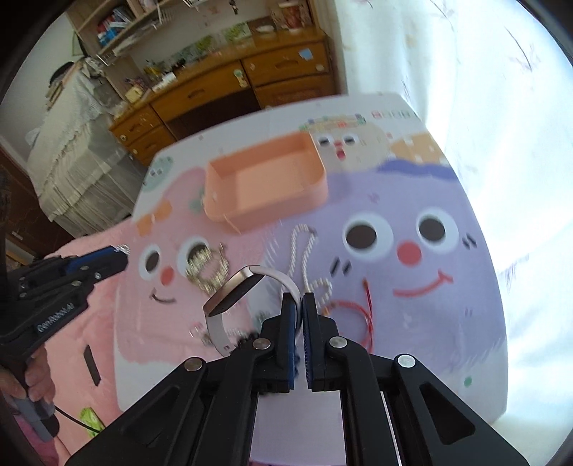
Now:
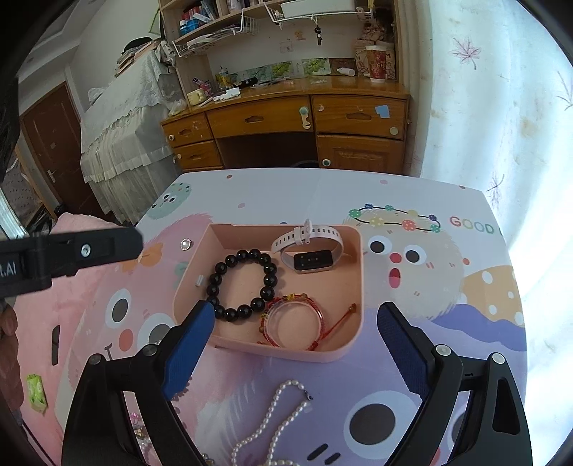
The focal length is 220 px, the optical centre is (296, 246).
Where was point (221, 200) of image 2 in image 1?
[202, 153]
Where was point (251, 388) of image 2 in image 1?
[275, 243]
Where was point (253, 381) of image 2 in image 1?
[274, 238]
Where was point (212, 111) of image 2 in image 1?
[155, 100]
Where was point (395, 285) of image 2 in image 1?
[342, 159]
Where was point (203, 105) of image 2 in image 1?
[144, 98]
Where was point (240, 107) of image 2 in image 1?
[180, 87]
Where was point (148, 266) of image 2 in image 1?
[164, 219]
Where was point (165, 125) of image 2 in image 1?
[115, 129]
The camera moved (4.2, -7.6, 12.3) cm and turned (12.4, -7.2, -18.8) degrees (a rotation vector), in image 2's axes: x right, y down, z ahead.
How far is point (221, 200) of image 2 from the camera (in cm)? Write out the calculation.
Match in image 1: (202, 153)
Lens distortion: too large to triangulate
Depth ~ 36.8 cm
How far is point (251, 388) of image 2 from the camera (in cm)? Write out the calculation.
Match in image 1: (275, 243)
Lens distortion: too large to triangulate
Depth ~ 17.2 cm
